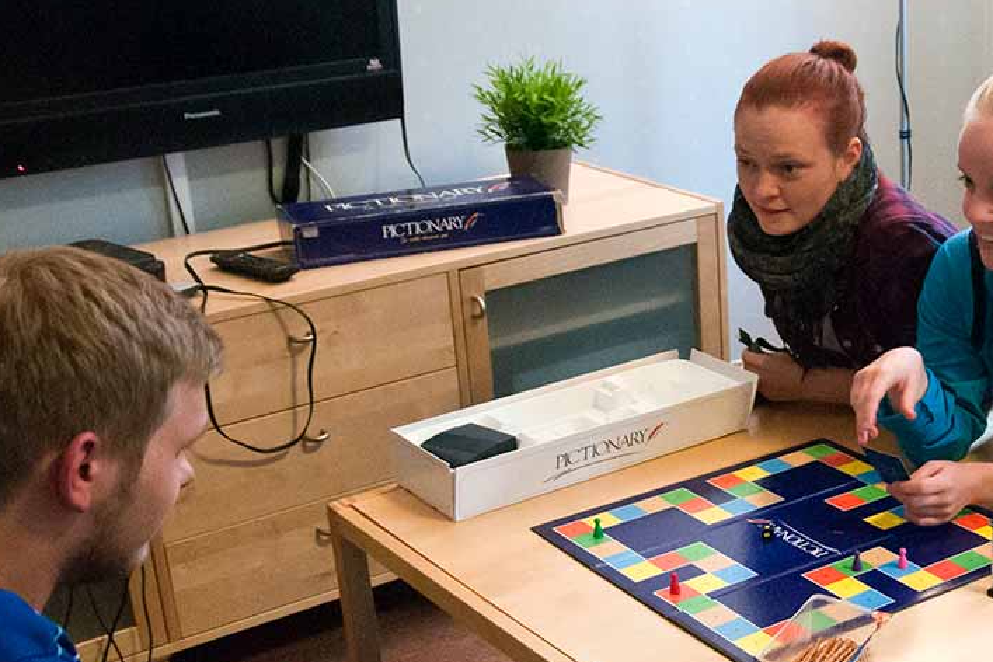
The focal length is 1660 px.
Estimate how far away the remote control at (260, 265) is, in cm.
285.9
